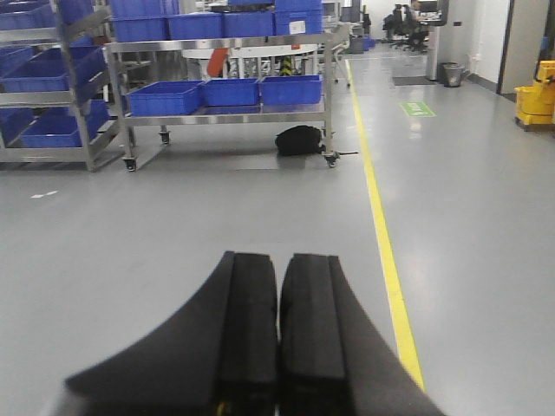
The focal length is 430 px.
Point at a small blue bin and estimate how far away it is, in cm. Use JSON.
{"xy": [160, 99], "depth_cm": 291.1}
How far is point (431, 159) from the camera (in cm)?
291.7
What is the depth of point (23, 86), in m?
2.881
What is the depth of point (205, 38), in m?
2.774
